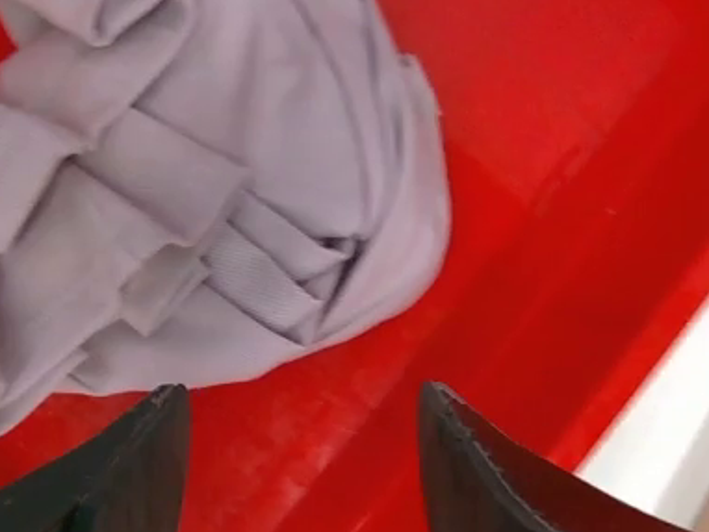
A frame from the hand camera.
From the camera's viewpoint, the closer of the red tray near [657, 69] and the point at [41, 240] is the point at [41, 240].
The point at [470, 295] sits 31.5 centimetres from the camera.
The 3D distance between the red tray near [657, 69] and the point at [357, 362] comes to 18.7 centimetres.
Measured in 3D, the distance from the point at [401, 60] to the point at [531, 443] is 15.9 centimetres.
The camera sees the point at [255, 453] at a depth of 29.4 centimetres.
